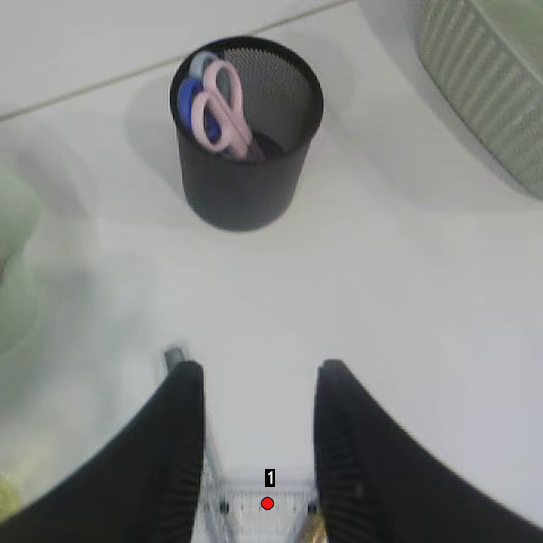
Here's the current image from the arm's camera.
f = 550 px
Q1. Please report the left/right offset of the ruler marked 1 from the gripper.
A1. Right 0.6 centimeters.

